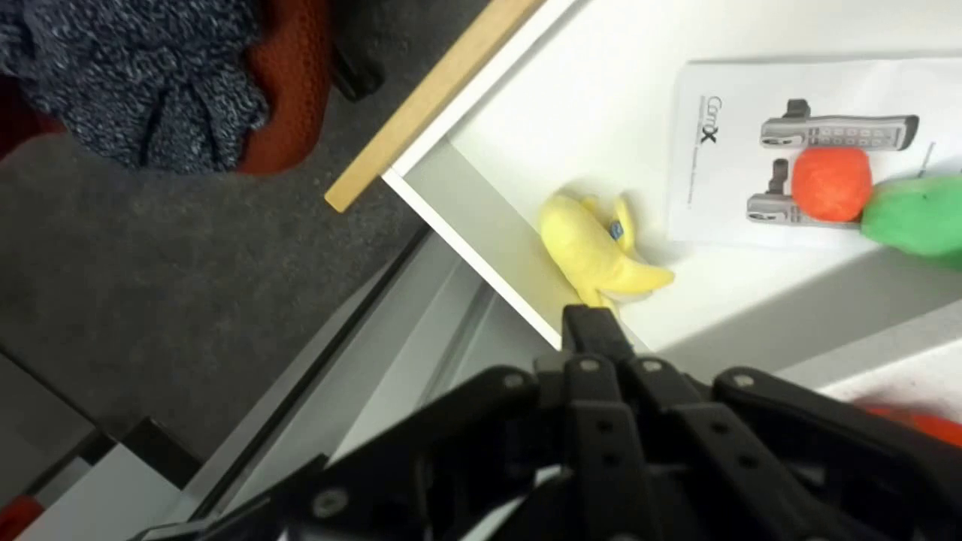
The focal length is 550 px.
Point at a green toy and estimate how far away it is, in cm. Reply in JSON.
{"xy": [920, 214], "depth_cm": 35.9}
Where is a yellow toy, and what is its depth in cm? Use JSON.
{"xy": [579, 252], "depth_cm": 47.6}
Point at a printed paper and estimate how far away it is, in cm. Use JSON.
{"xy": [721, 202], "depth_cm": 46.5}
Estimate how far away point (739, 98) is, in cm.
41.6
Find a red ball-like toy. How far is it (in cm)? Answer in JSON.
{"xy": [832, 183], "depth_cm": 38.3}
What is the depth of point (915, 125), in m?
0.38
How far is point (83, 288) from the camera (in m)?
2.17
